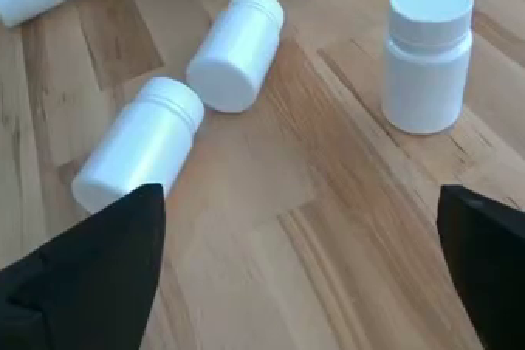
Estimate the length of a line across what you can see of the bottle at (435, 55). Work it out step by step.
Real size ≈ 3.7 cm
Opposite edges: (384, 49), (468, 60)
Size in the image = sqrt((468 - 384)^2 + (60 - 49)^2) = 85 px
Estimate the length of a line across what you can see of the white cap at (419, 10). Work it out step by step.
Real size ≈ 3.3 cm
Opposite edges: (391, 10), (471, 10)
Size in the image = 471 - 391 = 80 px
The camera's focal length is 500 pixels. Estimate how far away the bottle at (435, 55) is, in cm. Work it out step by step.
Distance = focal length * real size / size in the image = 500 * 3.7 / 85 = 21.8 cm
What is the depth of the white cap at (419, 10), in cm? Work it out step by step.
Distance = focal length * real size / size in the image = 500 * 3.3 / 80 = 20.6 cm
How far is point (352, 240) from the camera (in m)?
0.223
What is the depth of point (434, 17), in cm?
20.9
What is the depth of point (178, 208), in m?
0.248
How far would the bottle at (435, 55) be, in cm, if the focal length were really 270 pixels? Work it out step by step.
Distance = focal length * real size / size in the image = 270 * 3.7 / 85 = 11.8 cm
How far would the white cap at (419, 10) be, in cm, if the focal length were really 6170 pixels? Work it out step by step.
Distance = focal length * real size / size in the image = 6170 * 3.3 / 80 = 254.5 cm
